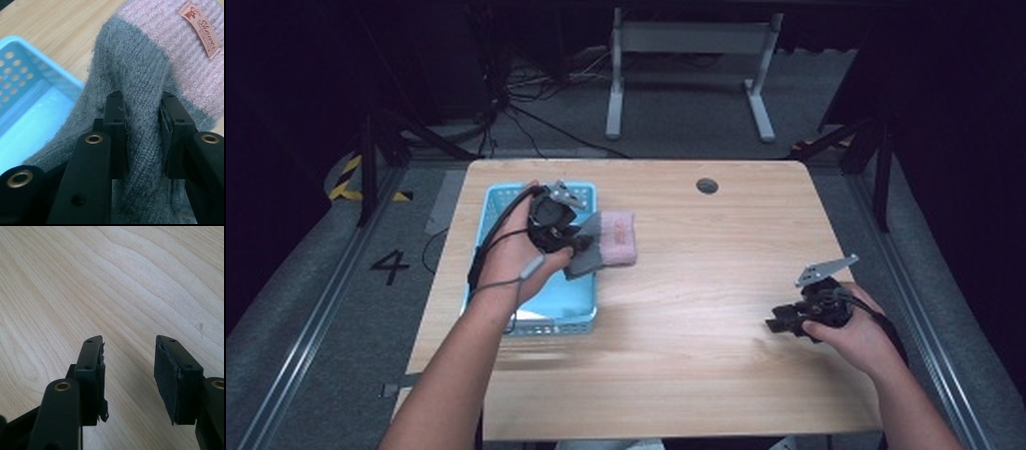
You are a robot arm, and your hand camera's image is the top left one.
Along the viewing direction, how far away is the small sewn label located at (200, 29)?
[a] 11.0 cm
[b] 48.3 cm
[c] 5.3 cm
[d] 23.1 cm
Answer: [a]
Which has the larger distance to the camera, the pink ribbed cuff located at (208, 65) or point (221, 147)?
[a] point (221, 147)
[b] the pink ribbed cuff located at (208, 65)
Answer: [b]
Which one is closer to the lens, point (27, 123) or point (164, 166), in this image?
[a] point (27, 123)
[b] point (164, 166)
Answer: [b]
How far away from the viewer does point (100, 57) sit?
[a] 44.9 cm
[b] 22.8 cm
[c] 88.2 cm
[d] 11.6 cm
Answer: [d]
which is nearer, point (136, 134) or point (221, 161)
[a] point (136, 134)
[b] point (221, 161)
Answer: [b]
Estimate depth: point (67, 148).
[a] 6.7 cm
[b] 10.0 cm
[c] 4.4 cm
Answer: [b]
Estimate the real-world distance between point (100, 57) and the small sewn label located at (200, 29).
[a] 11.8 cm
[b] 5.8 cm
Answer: [b]
